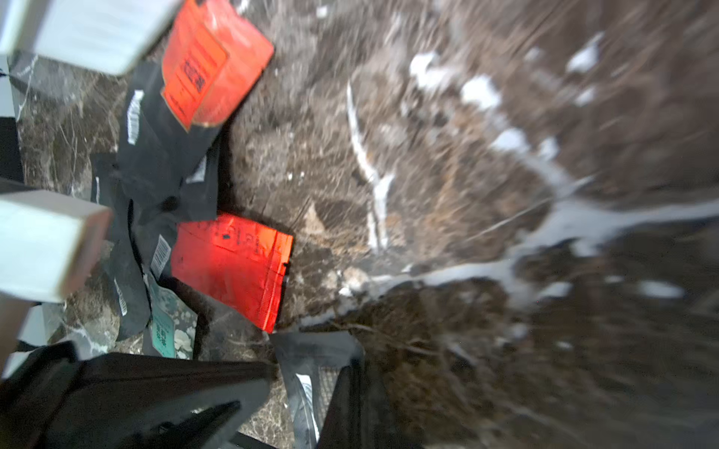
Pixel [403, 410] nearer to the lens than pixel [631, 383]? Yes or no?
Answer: no
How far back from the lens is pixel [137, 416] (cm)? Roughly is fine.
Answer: about 10 cm
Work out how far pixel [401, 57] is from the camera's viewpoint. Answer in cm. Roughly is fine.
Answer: about 10 cm
